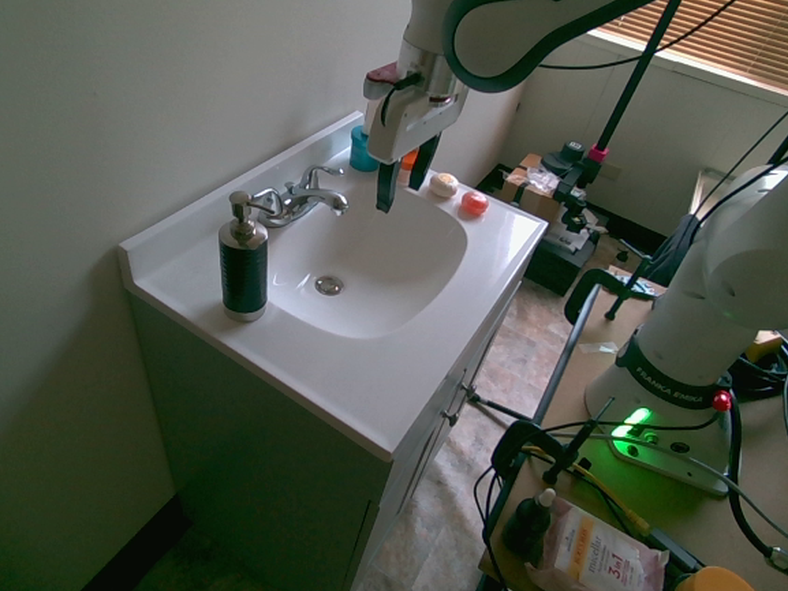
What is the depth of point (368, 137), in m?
0.651
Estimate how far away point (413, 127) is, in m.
0.667
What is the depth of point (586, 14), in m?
0.466
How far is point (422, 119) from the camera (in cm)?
68.1
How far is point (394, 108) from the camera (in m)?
0.622
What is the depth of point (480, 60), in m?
0.509
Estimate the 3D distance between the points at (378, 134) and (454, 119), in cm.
17.7
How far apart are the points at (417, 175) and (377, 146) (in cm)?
16.9
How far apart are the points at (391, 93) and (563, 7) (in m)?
0.209
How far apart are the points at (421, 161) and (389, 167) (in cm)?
10.4
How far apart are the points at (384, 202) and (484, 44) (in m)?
0.287
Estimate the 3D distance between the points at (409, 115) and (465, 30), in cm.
14.8
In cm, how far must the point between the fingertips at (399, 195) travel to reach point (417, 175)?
4.5
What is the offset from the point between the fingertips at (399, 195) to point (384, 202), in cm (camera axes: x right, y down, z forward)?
-2.4, 1.5, -4.1
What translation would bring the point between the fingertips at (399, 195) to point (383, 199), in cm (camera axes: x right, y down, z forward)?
-2.6, 1.2, -4.3
